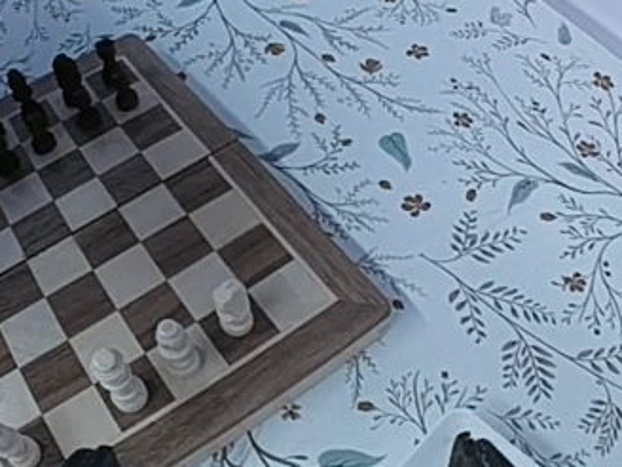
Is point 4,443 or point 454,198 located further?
point 454,198

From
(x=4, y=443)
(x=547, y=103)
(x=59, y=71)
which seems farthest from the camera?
(x=547, y=103)

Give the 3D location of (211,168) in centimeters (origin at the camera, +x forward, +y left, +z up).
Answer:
(37.6, 5.8, 3.8)

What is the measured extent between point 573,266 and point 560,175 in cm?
6.9

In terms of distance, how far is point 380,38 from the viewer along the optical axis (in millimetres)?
478

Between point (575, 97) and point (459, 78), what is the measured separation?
0.088m

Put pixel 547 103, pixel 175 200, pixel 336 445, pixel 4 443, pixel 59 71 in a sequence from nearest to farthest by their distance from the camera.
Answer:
pixel 4 443, pixel 336 445, pixel 175 200, pixel 59 71, pixel 547 103

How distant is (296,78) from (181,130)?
10.5 centimetres

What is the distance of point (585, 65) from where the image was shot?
0.460 m

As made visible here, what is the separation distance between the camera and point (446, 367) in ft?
1.091

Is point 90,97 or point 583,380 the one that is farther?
point 90,97

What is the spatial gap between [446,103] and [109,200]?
0.236 meters

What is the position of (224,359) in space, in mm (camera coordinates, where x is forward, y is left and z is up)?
(312, 41, -62)

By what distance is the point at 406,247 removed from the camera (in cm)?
37.4

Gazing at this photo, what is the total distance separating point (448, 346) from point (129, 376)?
0.539 ft

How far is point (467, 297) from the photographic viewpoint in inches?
14.02

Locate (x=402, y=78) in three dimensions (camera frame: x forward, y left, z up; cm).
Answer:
(45.3, -6.7, 11.0)

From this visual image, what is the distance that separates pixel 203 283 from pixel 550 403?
7.59 inches

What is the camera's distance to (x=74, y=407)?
0.296 m

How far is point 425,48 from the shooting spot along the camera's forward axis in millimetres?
470

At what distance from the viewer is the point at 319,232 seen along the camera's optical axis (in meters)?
0.351

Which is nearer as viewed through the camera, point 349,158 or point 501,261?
point 501,261

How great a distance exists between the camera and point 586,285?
14.02 inches
